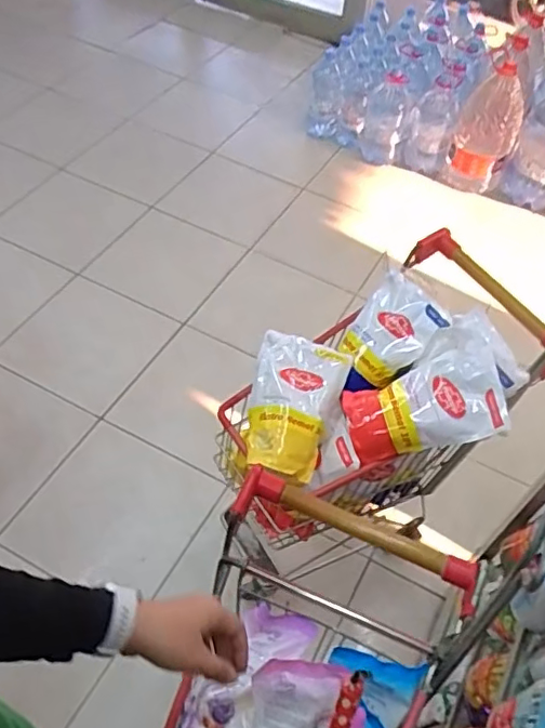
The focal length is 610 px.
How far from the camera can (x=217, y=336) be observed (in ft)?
6.31

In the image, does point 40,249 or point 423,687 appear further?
point 40,249

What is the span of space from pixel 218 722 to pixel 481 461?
137.9cm

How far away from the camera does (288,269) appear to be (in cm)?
214.7

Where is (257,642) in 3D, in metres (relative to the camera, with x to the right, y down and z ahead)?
(-0.020, 0.383, 0.818)

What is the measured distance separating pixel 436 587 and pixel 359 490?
1.688 feet

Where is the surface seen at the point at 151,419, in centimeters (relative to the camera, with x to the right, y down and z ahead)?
(-34.6, 16.3, 176.8)

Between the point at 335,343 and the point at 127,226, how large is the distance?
155.6 centimetres

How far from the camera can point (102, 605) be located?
0.51 meters

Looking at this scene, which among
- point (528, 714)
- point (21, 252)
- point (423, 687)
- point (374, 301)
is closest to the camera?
point (528, 714)

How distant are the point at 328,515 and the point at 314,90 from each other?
7.680 ft

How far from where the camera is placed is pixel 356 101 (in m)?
2.54

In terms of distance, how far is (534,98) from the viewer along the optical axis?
8.265ft

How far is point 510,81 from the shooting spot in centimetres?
226.2

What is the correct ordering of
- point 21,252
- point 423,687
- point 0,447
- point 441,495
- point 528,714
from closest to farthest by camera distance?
point 528,714 < point 423,687 < point 0,447 < point 441,495 < point 21,252

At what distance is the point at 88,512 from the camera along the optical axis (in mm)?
1646

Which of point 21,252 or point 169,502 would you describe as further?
point 21,252

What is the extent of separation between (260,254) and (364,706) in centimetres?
167.0

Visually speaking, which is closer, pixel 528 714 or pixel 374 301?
pixel 528 714

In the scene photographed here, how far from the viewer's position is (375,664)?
0.75m

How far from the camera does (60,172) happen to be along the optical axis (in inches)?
101.02

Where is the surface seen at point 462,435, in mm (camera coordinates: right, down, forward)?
(290, 110, 913)

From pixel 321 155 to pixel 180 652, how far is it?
2.46m
